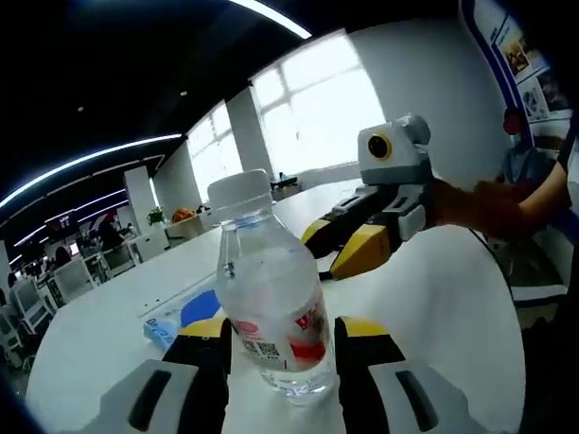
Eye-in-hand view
From the lens, point (268,254) is about 0.3 ft away.
From the lens, point (313,136) is about 8.0 ft away.
From the lens, point (321,310) is about 0.3 ft away.
